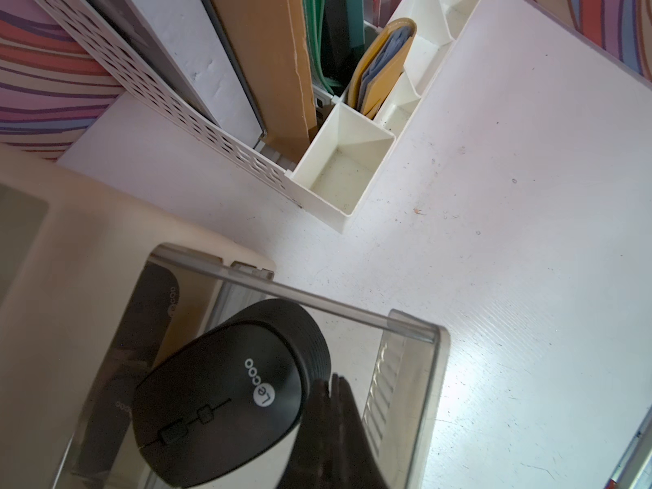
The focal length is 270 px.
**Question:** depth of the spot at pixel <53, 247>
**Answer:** 71mm

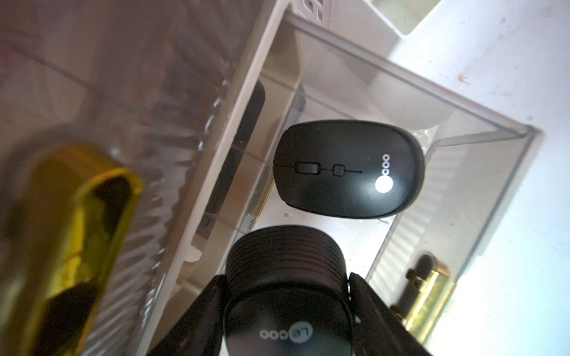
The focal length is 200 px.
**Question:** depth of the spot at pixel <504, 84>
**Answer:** 206mm

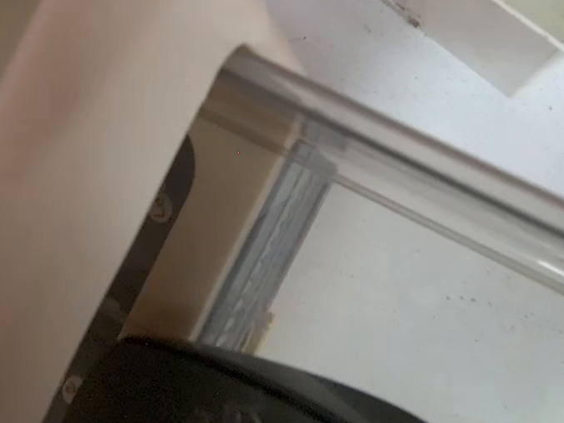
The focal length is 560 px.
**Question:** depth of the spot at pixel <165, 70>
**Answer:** 69mm

